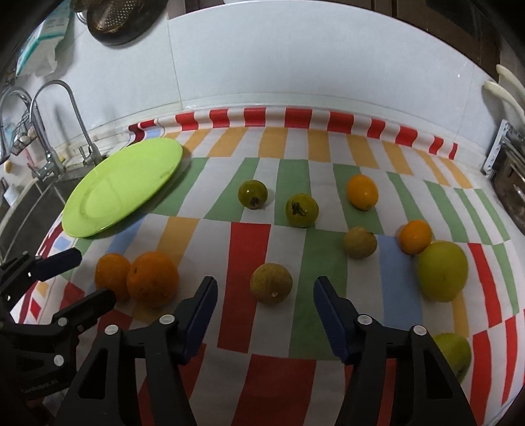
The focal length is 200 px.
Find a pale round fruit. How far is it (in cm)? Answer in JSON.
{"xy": [270, 283], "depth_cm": 12.4}
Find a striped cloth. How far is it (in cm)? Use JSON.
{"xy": [265, 366], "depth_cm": 10.7}
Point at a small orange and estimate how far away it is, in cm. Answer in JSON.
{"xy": [152, 275], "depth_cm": 11.6}
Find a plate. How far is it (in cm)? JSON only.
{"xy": [128, 178], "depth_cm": 24.9}
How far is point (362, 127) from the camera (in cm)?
29.4
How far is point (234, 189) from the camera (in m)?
0.22
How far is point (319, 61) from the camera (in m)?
0.24
